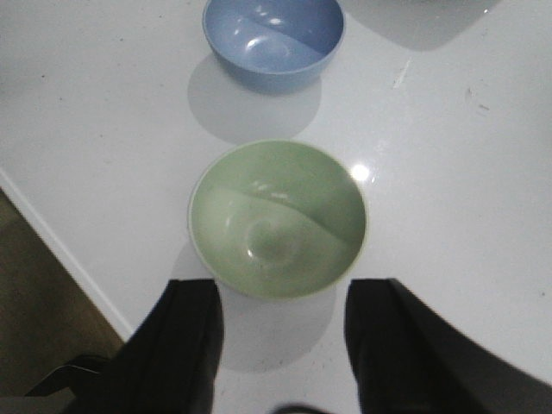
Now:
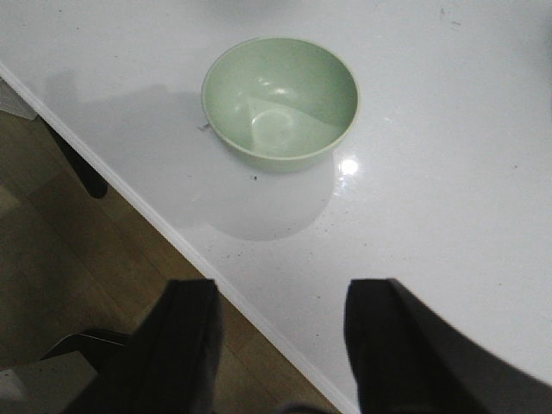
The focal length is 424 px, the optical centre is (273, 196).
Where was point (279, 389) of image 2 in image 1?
out of view
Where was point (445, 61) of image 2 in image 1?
[468, 155]
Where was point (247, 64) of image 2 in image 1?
[241, 167]
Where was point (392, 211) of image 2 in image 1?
hidden
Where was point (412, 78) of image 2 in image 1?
[429, 174]
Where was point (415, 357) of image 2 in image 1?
on the gripper
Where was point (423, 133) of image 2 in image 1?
[437, 247]
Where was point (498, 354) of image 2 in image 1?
out of view
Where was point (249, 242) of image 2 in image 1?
[231, 382]
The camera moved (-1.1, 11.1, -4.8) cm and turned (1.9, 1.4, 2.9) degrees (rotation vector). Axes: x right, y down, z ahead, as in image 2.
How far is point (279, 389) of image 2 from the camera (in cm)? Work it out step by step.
Same point in image 1: out of view, so can't triangulate
Depth ≈ 100.1 cm
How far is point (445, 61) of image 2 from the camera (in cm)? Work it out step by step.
Same point in image 1: (468, 155)
Lens distortion: small
Corrected for the turn = (468, 155) rotated by (-1.9, -1.4, -2.9) degrees = (453, 160)
Shift in y = 160 - 61 = 99 px
Pixels from centre = 160 - 196 = -36 px
Depth = (focal length × move down - pixels from centre × move ahead) / shift = (424 × 11.1 - (-36) × (-4.8)) / 99 = (4706.4 - 172.8) / 99 = 4533.6 / 99 = 45.8 cm
